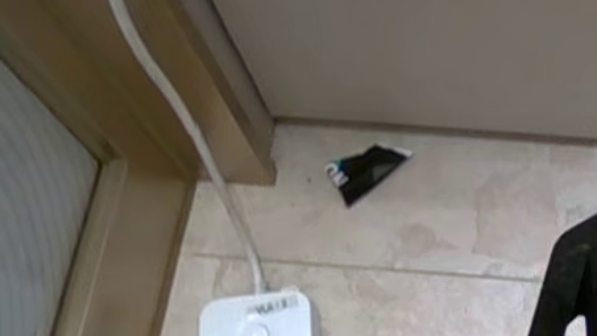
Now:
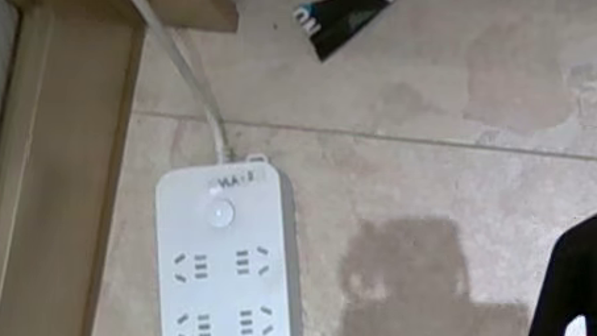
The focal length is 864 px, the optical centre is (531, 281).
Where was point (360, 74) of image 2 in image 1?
[381, 217]
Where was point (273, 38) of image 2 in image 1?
[306, 190]
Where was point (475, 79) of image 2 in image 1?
[481, 219]
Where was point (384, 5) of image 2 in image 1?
[402, 160]
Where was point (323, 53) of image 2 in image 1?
[349, 200]
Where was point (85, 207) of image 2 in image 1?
[136, 333]
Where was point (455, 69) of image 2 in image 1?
[464, 211]
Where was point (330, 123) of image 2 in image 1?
[354, 259]
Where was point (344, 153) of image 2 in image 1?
[366, 285]
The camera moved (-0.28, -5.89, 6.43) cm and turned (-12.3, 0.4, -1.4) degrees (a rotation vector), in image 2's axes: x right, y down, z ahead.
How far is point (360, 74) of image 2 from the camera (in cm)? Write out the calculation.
Match in image 1: (381, 217)
Lens distortion: small
With the camera's turn undone = (381, 217) rotated by (12.3, -0.4, 1.4) degrees = (373, 20)
Disparity in y = 20 - 74 = -54 px
Pixels from centre = 20 - 281 = -261 px
Depth = (focal length * move down - pixels from centre * move ahead) / disparity = (864 * (-5.89) - (-261) * 6.43) / (-54) = (-5088.96 - (-1678.23)) / (-54) = -3410.73 / (-54) = 63.2 cm
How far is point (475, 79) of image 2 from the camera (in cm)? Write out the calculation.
Match in image 1: (481, 219)
Lens distortion: small
With the camera's turn undone = (481, 219) rotated by (12.3, -0.4, 1.4) degrees = (477, 25)
Disparity in y = 25 - 79 = -54 px
Pixels from centre = 25 - 281 = -256 px
Depth = (focal length * move down - pixels from centre * move ahead) / disparity = (864 * (-5.89) - (-256) * 6.43) / (-54) = (-5088.96 - (-1646.08)) / (-54) = -3442.88 / (-54) = 63.8 cm
